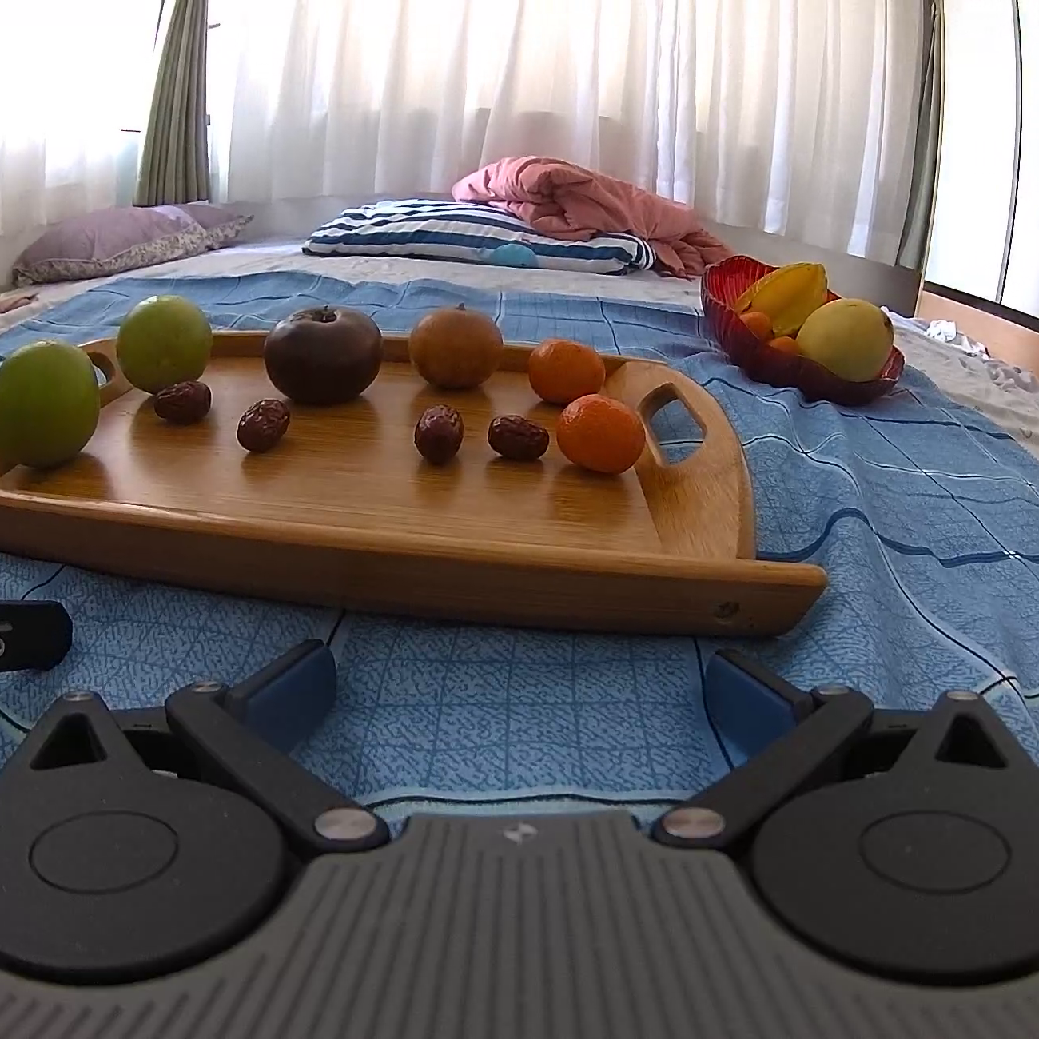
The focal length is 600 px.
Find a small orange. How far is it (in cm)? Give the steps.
Pixel: (598, 431)
Edges: (559, 420), (644, 448)
Size in the image = √((644 - 559)² + (448 - 420)²) = 89 px
Physical size ≈ 3.7 cm
Depth = focal length · physical size / size in the image = 600 · 3.7 / 89 = 24.9 cm
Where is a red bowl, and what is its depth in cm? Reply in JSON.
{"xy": [726, 279], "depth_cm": 56.1}
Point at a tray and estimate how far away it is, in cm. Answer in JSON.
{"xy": [650, 571], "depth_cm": 16.1}
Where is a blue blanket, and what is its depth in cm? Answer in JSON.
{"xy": [970, 567], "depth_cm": 22.6}
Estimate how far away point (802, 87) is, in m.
1.28
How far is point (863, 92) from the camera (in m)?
1.26
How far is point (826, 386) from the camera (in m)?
0.45
